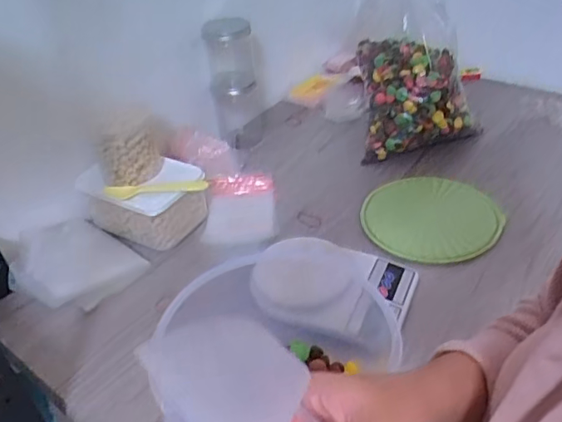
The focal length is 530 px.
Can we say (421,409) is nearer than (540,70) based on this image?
Yes

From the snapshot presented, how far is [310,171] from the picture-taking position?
1011 mm

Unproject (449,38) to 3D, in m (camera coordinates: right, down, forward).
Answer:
(0.305, -0.313, 0.963)

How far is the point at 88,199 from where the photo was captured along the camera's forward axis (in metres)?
0.860

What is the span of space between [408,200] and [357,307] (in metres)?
0.275

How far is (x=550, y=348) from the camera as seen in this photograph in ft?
0.836

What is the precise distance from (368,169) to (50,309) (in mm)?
603

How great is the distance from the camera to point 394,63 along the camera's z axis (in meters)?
0.949

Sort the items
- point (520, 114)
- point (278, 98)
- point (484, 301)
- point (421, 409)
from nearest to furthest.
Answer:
1. point (421, 409)
2. point (484, 301)
3. point (520, 114)
4. point (278, 98)

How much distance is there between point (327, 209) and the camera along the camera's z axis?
3.003ft

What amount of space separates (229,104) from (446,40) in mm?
476

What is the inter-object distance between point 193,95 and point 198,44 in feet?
0.566

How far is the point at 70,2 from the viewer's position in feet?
2.010

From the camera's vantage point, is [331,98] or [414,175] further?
[331,98]

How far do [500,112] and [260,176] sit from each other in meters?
0.545

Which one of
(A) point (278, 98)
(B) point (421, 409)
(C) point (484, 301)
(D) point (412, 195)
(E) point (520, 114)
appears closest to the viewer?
(B) point (421, 409)

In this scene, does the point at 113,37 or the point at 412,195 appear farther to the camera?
the point at 412,195

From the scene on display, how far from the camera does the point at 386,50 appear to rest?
97.3 cm

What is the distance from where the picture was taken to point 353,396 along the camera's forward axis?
277 millimetres

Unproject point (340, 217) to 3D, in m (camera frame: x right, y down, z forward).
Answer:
(0.100, 0.011, 0.895)

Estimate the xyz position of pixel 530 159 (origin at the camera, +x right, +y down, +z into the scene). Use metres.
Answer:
(0.471, -0.098, 1.001)

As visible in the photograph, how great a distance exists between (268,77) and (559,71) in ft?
1.996

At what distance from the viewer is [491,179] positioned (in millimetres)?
958
